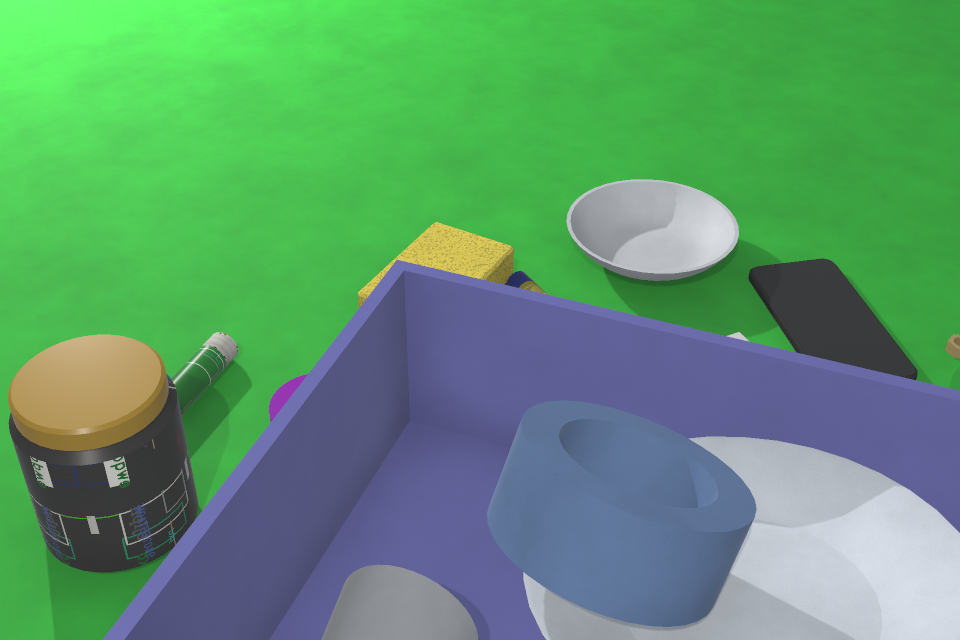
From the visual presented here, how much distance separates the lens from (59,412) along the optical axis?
2.014 feet

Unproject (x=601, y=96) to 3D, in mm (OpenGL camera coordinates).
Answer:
(114, 209, -1125)

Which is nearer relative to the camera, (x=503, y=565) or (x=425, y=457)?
(x=503, y=565)

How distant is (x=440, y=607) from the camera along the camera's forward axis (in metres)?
0.567

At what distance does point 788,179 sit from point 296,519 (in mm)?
565

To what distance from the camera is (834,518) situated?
601 millimetres

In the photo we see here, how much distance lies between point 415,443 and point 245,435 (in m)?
0.108

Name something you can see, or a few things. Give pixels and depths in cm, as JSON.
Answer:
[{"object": "battery", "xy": [203, 368], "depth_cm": 78.1}, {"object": "phone", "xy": [828, 316], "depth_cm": 84.6}]

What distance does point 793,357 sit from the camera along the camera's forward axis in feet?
2.080

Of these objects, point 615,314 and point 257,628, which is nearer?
point 257,628

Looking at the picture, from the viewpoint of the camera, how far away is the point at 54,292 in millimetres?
876

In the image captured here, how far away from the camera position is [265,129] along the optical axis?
1.070 m

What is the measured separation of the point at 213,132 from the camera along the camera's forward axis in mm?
1065

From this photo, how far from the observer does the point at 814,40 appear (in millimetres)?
1225

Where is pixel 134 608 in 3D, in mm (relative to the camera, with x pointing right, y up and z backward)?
(-144, -120, -501)

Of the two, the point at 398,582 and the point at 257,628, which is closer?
the point at 398,582

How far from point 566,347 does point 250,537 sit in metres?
0.210

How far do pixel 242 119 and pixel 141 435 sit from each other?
521mm
